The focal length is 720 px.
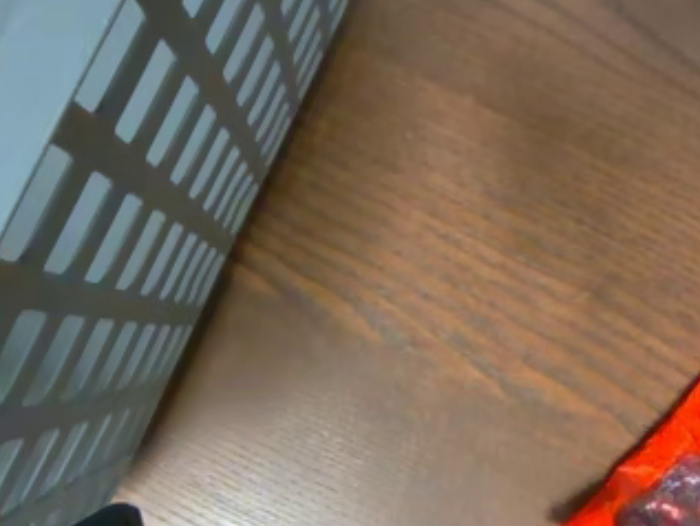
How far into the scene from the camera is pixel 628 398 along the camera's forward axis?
36.2 cm

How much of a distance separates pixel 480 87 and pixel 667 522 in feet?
0.810

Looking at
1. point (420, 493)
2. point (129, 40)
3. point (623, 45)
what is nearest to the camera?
point (129, 40)

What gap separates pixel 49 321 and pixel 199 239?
0.342ft

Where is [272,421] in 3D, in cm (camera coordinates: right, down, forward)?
(-3.9, 8.3, 37.9)

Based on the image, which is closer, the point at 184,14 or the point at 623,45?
the point at 184,14

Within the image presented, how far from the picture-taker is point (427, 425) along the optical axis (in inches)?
14.59

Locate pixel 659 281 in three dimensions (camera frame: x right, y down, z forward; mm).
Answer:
(167, 10, 370)

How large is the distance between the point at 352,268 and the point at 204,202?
0.129 m

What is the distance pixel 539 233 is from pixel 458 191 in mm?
50

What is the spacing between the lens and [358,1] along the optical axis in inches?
16.13

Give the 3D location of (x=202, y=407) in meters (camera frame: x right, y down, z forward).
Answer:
(-0.076, 0.076, 0.383)

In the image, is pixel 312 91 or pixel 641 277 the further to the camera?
pixel 312 91

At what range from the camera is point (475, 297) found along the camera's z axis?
1.242 feet

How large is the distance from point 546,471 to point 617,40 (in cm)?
24.1

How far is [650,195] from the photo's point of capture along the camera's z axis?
37.7 centimetres

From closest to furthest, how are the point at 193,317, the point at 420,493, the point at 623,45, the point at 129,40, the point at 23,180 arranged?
the point at 23,180 → the point at 129,40 → the point at 193,317 → the point at 420,493 → the point at 623,45

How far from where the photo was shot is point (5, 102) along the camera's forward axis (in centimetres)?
12.9

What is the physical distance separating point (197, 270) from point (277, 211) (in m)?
0.098

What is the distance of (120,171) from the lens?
0.191 meters

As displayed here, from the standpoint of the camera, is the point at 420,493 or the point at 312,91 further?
the point at 312,91

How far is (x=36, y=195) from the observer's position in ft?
0.516

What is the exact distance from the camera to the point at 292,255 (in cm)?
39.1
